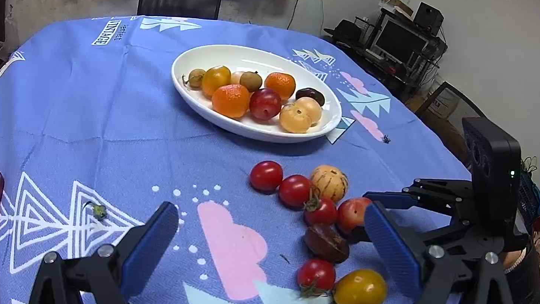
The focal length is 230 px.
(1) Sweeping your gaze up the frame from its lower edge, which would you notice first, the red tomato near (265, 175) or the tan round fruit near (312, 108)?
Solution: the red tomato
(2) Taking image rows numbered from the bottom, is the row of the tan round fruit near (312, 108) minus the row of the red tomato near (265, 175) positive or negative?
Solution: positive
(3) If the camera moved only as far as the dark tomato near (317, 276) is away, would it still fall short of the red tomato near (265, 175)?
Solution: yes
